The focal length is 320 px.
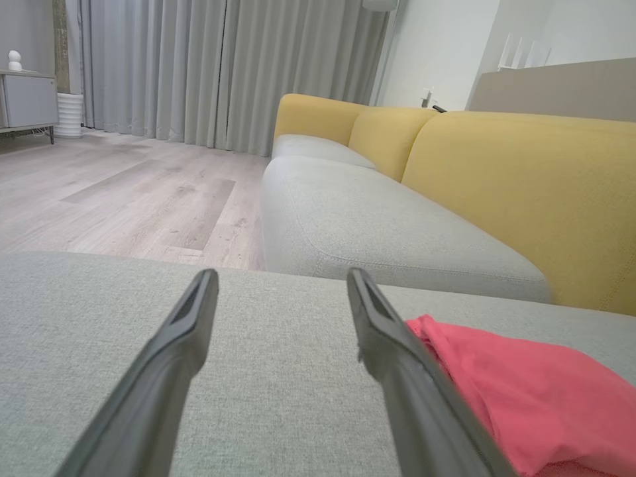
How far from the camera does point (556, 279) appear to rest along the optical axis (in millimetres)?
770

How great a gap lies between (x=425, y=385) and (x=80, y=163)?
2.519m

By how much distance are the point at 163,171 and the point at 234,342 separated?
2.226m

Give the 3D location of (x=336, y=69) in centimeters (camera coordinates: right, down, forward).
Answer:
(18.4, -173.6, 343.0)

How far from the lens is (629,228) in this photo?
0.658 m

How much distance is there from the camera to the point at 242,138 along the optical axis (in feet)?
11.515

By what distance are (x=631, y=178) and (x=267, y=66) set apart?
10.803ft

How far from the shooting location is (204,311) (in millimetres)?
83

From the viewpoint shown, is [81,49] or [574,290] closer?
[574,290]

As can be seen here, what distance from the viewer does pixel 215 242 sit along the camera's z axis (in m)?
1.312

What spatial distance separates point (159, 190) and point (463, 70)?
1.827 m

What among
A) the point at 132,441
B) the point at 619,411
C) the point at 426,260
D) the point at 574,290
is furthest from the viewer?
the point at 574,290

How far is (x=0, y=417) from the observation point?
15.8cm

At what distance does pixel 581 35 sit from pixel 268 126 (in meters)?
2.636

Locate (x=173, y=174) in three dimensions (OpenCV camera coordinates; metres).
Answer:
(-0.994, -0.443, 2.144)

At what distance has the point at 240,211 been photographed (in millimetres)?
1747

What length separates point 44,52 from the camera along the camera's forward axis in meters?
2.456

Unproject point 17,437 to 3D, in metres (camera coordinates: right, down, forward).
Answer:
(-0.166, 0.111, 0.151)

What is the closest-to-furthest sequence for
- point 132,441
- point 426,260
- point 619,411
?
point 132,441, point 619,411, point 426,260

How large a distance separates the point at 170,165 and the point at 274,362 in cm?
248.8

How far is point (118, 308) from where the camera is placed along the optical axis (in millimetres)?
272

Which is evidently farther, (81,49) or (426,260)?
(81,49)

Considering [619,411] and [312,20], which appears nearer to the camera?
[619,411]
